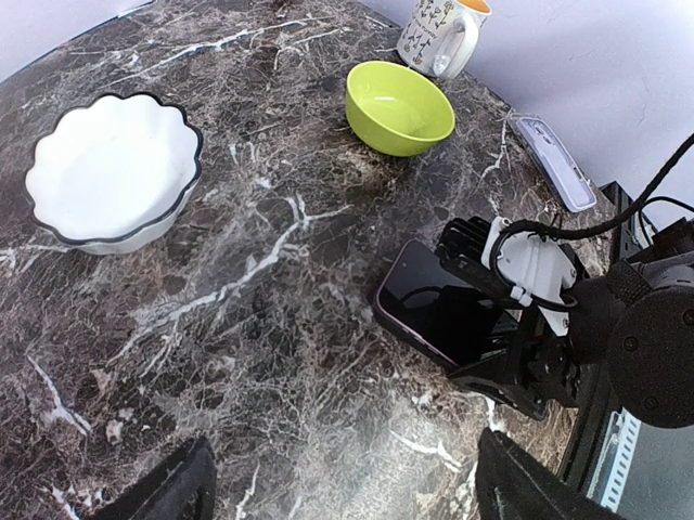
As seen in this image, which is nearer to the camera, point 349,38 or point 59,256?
point 59,256

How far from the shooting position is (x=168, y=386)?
0.720 feet

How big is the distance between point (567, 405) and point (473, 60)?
55.5 cm

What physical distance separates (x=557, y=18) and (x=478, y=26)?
7.16 inches

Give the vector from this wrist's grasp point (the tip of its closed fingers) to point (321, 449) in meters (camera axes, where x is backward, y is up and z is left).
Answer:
(-0.139, -0.073, 0.014)

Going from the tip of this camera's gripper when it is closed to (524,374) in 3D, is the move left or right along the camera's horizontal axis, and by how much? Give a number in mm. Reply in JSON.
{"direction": "right", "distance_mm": 113}

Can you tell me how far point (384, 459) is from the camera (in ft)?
0.787

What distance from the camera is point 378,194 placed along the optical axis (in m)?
0.336

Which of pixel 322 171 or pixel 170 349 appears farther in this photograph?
pixel 322 171

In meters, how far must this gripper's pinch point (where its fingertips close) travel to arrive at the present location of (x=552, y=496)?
0.055

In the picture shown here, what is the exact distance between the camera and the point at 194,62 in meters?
0.343

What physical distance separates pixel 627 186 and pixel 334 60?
0.537 metres

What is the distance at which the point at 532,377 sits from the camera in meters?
0.204

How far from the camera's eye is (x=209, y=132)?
31.1cm

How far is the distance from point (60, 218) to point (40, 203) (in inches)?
0.75

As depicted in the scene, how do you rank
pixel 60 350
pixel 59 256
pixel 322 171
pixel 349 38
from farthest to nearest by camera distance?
1. pixel 349 38
2. pixel 322 171
3. pixel 59 256
4. pixel 60 350

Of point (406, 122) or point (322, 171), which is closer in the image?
point (322, 171)

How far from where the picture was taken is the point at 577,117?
1.622 ft

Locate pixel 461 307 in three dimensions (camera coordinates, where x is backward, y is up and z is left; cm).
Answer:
(-29.6, -3.8, -10.2)

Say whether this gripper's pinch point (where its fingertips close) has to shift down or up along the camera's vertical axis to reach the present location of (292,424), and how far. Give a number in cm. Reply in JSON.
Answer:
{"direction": "down", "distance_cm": 5.5}

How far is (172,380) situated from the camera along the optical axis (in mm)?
222

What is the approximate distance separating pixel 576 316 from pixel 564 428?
176 mm

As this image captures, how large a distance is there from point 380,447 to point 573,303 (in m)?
0.164

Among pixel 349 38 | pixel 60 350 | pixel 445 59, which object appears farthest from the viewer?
pixel 349 38

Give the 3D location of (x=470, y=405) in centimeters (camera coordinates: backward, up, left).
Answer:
(-27.6, -11.7, -10.8)

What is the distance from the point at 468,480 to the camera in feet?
0.815

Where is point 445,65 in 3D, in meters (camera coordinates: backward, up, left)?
(-0.403, 0.242, -0.132)
